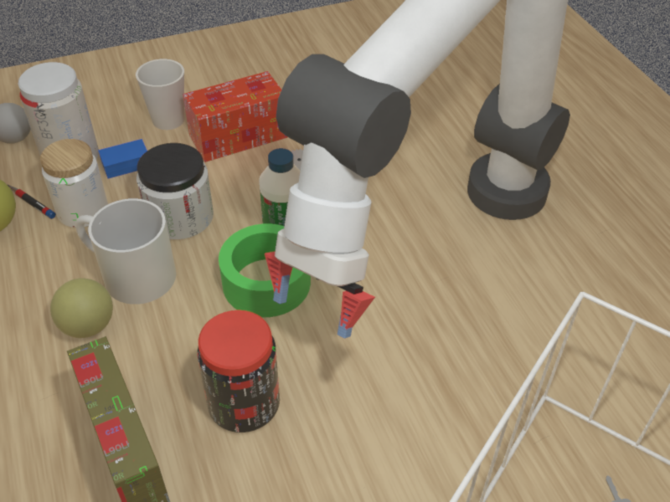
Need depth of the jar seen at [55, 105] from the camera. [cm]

approx. 100.6 cm

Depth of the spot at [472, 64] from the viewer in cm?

approx. 127.7 cm

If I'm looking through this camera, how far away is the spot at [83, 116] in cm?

approx. 104.7 cm

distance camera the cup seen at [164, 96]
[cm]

approx. 110.7 cm

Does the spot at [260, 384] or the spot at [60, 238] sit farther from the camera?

the spot at [60, 238]

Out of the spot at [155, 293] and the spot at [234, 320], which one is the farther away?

the spot at [155, 293]

